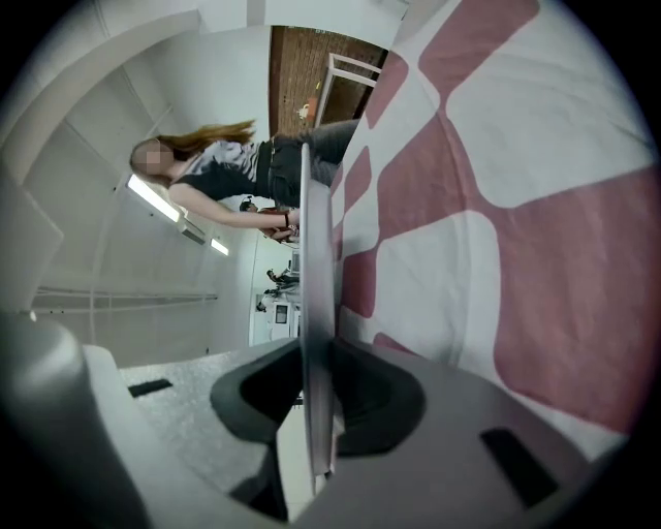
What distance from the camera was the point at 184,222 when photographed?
2.211 metres

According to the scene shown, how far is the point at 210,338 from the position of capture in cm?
453.4

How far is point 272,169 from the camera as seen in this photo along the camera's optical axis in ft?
1.670

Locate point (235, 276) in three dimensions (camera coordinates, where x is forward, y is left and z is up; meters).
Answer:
(5.209, 3.114, -0.433)

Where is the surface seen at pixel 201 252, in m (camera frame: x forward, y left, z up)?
(3.867, 3.485, 0.340)

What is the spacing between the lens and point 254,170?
0.512m

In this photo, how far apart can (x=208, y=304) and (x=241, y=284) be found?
1.318m

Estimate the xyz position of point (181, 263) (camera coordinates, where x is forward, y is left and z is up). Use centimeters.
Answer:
(295.9, 334.0, 0.9)

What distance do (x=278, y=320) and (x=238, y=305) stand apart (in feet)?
12.670

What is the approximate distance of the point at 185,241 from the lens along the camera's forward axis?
3.024 m

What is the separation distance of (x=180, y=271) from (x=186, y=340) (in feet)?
6.196

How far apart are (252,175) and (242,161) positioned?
68 millimetres

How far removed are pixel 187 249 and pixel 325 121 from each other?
4.066 metres

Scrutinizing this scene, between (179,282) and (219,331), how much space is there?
264.7 cm

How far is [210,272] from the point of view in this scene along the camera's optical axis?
446.7cm

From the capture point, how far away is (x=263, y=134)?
2.195 m

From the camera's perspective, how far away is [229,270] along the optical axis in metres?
5.185

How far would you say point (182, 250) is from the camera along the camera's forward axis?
116.47 inches

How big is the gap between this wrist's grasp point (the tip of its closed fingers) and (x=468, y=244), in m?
0.108
